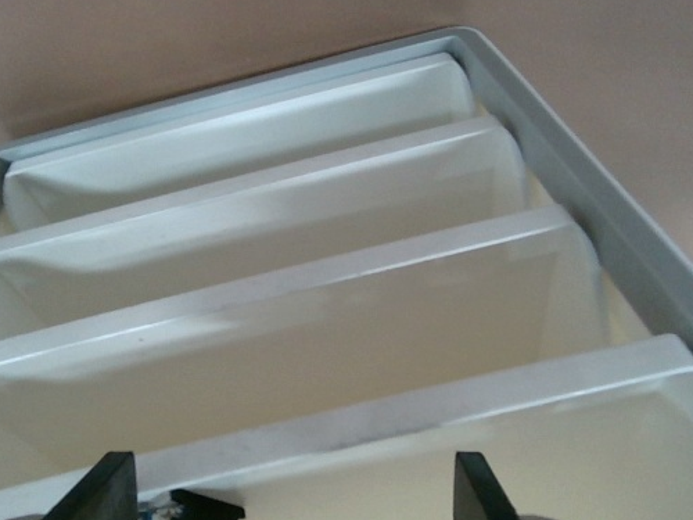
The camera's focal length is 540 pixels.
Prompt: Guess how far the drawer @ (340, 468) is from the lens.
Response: Approximately 15.3 cm

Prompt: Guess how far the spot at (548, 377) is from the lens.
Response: Approximately 15.3 cm

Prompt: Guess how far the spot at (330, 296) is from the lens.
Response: Approximately 19.6 cm

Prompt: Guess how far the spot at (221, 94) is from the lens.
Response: Approximately 29.3 cm

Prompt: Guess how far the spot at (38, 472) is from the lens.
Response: Approximately 23.4 cm

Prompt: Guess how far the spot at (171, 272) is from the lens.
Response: Approximately 26.6 cm

